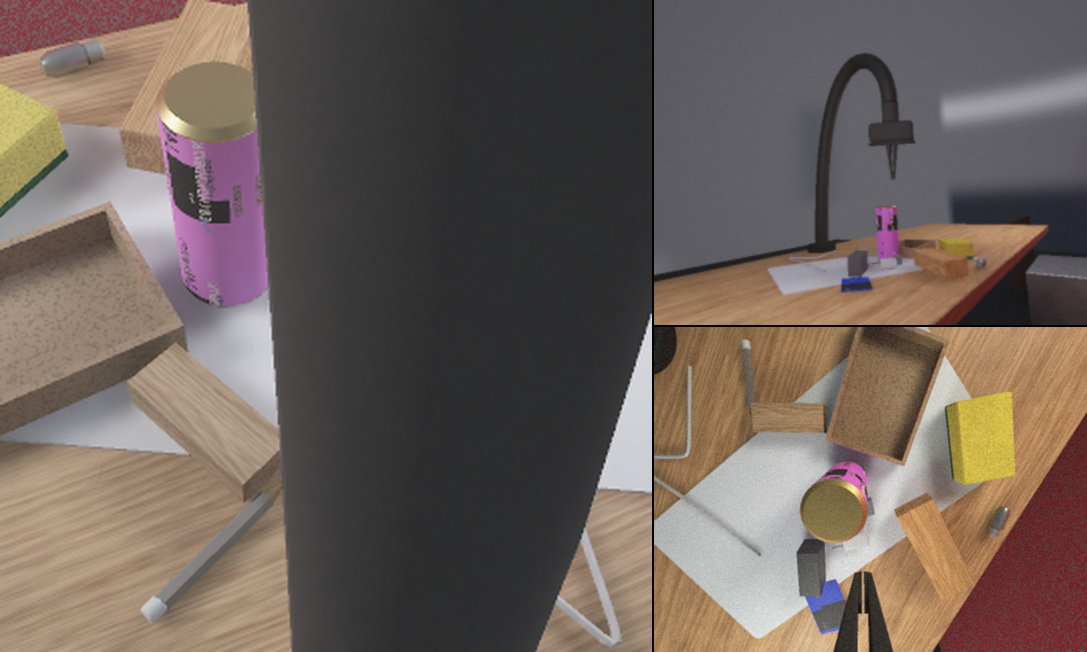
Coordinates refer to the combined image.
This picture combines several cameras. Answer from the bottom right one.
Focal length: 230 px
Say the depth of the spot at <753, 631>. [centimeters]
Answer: 36.0 cm.
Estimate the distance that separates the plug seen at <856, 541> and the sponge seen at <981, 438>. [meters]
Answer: 0.196 m.
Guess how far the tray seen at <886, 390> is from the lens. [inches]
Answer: 11.1 in.
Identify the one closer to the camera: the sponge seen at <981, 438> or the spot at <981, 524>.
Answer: The sponge seen at <981, 438>.
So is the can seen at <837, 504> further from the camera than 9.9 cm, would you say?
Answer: Yep.
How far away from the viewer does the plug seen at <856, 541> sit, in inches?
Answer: 12.1 in.
